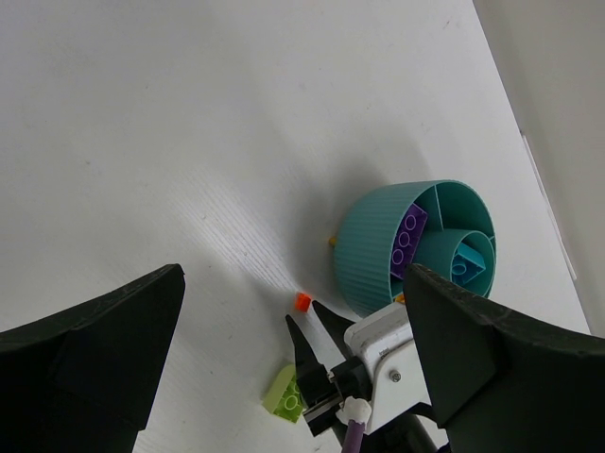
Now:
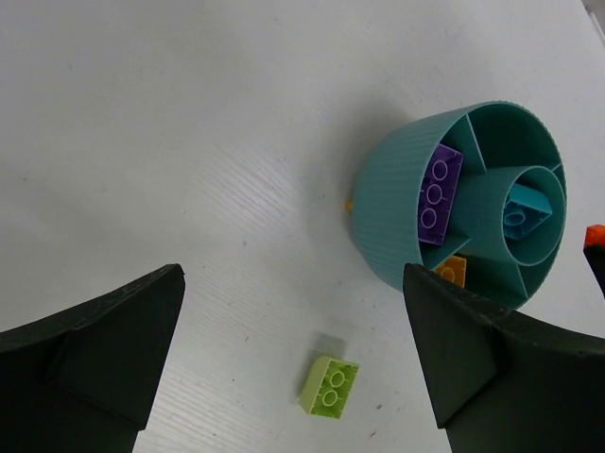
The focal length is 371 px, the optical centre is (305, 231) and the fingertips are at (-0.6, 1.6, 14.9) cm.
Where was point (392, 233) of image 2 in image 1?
[370, 263]
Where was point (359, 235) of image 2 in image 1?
[339, 262]
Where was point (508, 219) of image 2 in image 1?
[454, 268]
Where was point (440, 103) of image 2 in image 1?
[412, 175]
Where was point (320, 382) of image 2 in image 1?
[286, 386]
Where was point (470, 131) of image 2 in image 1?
[435, 198]
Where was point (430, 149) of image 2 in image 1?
[406, 205]
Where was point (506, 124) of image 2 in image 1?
[459, 198]
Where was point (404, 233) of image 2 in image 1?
[379, 264]
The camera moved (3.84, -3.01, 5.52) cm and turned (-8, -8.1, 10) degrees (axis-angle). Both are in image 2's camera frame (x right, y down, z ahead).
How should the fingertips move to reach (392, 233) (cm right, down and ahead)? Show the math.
In image 1: (370, 263)
Lens distortion: small
Corrected for the turn = (370, 263) rotated by (8, 8.1, -10) degrees = (426, 195)
Parallax in y = 195 - 233 = -38 px
Pixels from centre = 195 - 231 = -36 px
Depth = (focal length × move down - pixels from centre × move ahead) / parallax = (371 × (-3.01) - (-36) × 5.52) / (-38) = (-1116.71 - (-198.72)) / (-38) = -917.99 / (-38) = 24.2 cm
Right of the camera = (x - centre x) × depth / focal length = (392 - 305) × 24.2 / 371 = 5.7 cm
Down from the camera = (y - centre y) × depth / focal length = (233 - 231) × 24.2 / 371 = 0.1 cm
From the fingertips = (right, down, depth) - fingertips = (5.7, 0.1, 24.2) - (-0.6, 1.6, 14.9) = (6.3, -1.5, 9.3) cm
Between the fingers? no
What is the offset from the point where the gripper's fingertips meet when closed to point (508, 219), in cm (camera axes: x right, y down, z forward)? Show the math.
In image 1: (454, 268)
Lens distortion: small
Corrected for the turn = (454, 268) rotated by (8, 8.1, -10) degrees = (519, 184)
Parallax in y = 184 - 219 = -35 px
Pixels from centre = 184 - 231 = -47 px
Depth = (focal length × move down - pixels from centre × move ahead) / parallax = (371 × (-3.01) - (-47) × 5.52) / (-35) = (-1116.71 - (-259.44)) / (-35) = -857.27 / (-35) = 24.5 cm
Right of the camera = (x - centre x) × depth / focal length = (508 - 305) × 24.5 / 371 = 13.4 cm
Down from the camera = (y - centre y) × depth / focal length = (219 - 231) × 24.5 / 371 = -0.8 cm
From the fingertips = (right, down, depth) - fingertips = (13.4, -0.8, 24.5) - (-0.6, 1.6, 14.9) = (14.0, -2.4, 9.6) cm
Between the fingers? no
